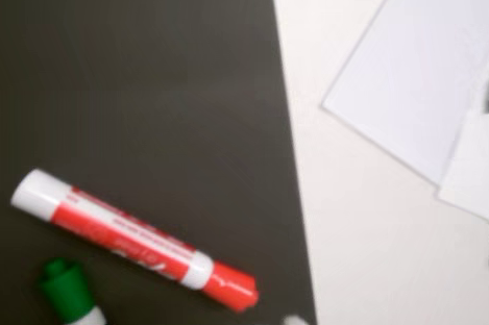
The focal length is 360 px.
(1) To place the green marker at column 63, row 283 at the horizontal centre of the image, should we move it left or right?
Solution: right
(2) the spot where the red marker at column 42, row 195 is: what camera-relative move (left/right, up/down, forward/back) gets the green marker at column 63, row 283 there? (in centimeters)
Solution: left by 0.6 centimetres, up by 4.2 centimetres, back by 0.7 centimetres
